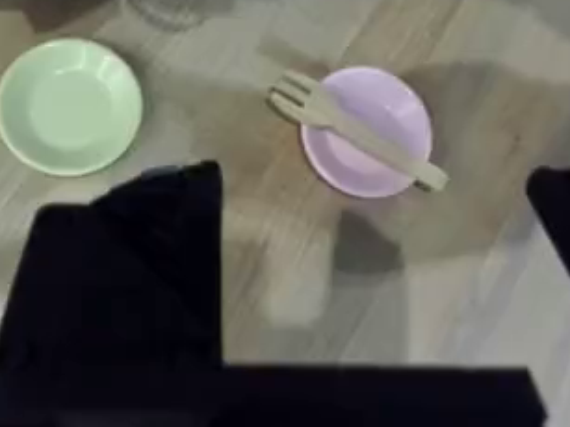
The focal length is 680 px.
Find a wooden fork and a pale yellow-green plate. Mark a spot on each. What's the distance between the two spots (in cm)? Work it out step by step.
Wooden fork: at (301, 101), depth ≈ 38.9 cm
Pale yellow-green plate: at (67, 99), depth ≈ 38.0 cm
Gap across the image ≈ 13.3 cm
Depth gap = 38.9 − 38.0 = 0.9 cm
Straight-line distance = √(gap across the image² + depth gap²) = √(13.3² + 0.9²) = 13.3 cm
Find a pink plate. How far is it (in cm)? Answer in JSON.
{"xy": [372, 93], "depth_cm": 40.6}
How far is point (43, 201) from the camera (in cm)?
36.7
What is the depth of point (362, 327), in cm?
37.7
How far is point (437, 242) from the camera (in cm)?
39.6
